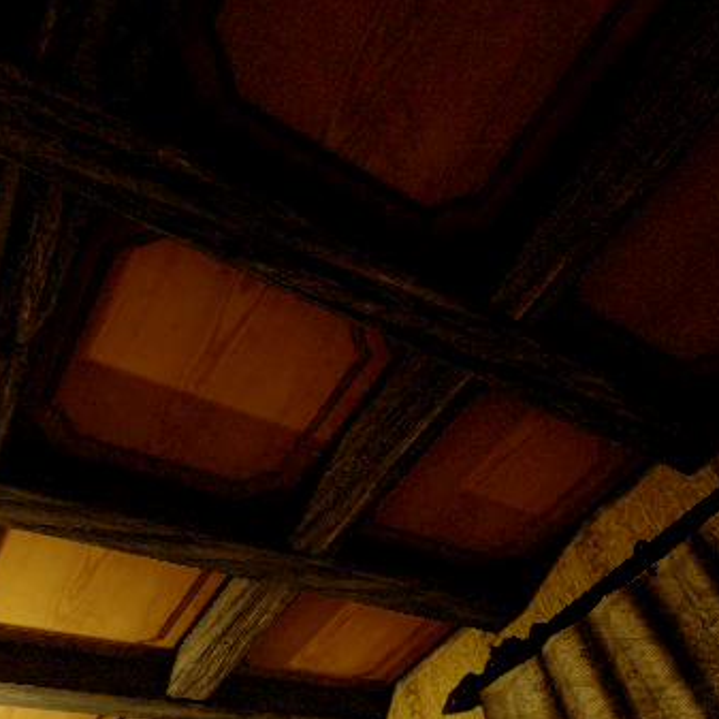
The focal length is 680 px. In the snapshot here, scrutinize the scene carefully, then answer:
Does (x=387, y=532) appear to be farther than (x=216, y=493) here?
Yes

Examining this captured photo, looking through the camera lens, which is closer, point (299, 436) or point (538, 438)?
point (299, 436)

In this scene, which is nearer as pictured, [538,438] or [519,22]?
[519,22]

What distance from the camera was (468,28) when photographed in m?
1.22

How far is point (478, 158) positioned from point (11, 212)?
82cm

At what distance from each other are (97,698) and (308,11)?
1999 mm

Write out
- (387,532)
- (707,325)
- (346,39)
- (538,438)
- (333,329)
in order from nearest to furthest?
1. (346,39)
2. (333,329)
3. (707,325)
4. (538,438)
5. (387,532)

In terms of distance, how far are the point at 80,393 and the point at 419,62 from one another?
0.96m

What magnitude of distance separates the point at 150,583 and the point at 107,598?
0.14 m

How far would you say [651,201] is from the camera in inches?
57.3

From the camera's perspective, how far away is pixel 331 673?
2.44 metres

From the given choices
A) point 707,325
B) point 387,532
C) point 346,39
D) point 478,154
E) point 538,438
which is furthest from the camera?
point 387,532

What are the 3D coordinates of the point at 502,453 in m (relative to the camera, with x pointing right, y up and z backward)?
(0.40, -0.27, -1.85)

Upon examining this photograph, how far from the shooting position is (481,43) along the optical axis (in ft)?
4.04

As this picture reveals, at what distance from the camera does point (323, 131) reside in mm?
1278

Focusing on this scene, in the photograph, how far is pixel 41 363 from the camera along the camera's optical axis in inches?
57.9

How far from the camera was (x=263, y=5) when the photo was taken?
1.16 metres

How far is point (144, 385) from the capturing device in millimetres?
1540

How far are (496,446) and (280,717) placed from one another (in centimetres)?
135

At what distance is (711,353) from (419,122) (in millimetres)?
1000

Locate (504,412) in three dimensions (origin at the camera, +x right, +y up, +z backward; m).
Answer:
(0.38, -0.15, -1.76)

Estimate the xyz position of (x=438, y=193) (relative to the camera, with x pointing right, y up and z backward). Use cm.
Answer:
(16, 31, -138)

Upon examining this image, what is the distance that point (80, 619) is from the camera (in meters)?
2.01
